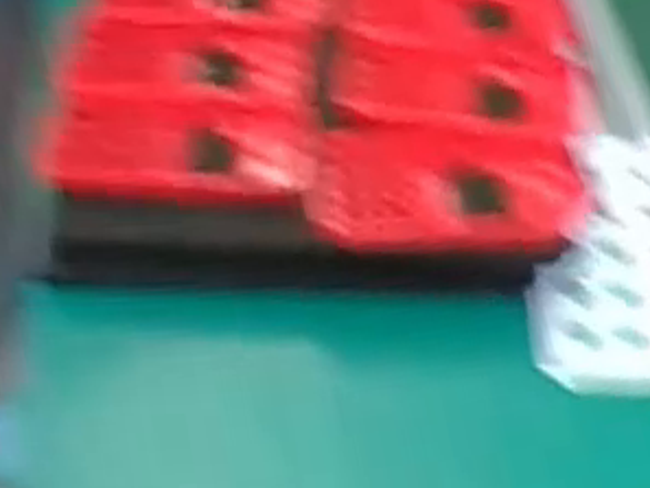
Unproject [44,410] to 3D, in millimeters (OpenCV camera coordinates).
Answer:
(-299, 178, 1459)

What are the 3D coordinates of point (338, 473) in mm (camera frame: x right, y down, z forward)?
(15, 257, 1517)

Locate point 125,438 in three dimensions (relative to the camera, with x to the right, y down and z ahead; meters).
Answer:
(-0.212, 0.208, 1.457)

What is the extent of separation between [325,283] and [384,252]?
1.73 inches

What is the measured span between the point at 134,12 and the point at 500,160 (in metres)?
0.222

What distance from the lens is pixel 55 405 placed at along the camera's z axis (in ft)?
4.772

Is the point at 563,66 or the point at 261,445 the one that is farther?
the point at 261,445

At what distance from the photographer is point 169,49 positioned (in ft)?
2.438

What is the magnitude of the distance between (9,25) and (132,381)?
48.0 cm

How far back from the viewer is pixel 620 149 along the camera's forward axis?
0.739 metres

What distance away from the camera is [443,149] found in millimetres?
673

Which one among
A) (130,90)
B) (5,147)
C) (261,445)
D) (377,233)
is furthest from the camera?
(261,445)

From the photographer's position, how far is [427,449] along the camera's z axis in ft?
5.012

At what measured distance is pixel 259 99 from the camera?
70.0 cm

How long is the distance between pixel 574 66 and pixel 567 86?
1.5 cm

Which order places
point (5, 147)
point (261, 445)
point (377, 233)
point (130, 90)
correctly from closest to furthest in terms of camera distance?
point (377, 233) → point (130, 90) → point (5, 147) → point (261, 445)

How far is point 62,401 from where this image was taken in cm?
144.9

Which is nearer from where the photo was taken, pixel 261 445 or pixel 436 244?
pixel 436 244

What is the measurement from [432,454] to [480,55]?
865 millimetres

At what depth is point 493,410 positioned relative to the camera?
1458 millimetres

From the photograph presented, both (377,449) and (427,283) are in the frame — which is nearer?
(427,283)

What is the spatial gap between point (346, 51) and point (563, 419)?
808 millimetres

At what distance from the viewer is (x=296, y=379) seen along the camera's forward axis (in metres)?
1.443
